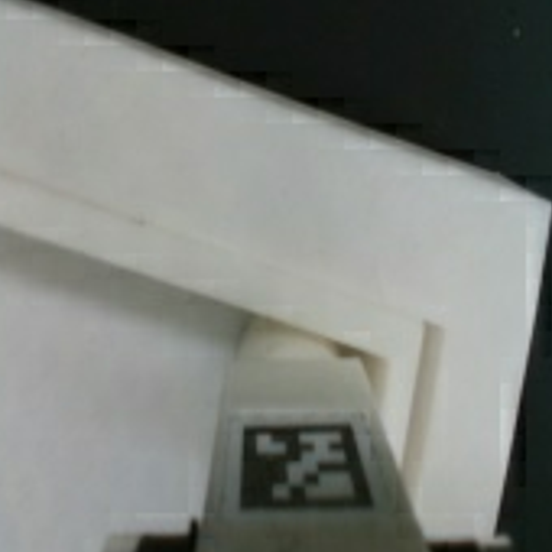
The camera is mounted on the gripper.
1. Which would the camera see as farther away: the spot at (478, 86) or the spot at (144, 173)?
the spot at (478, 86)
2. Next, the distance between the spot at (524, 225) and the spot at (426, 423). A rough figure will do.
~0.03 meters
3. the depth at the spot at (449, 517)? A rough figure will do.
~0.12 meters
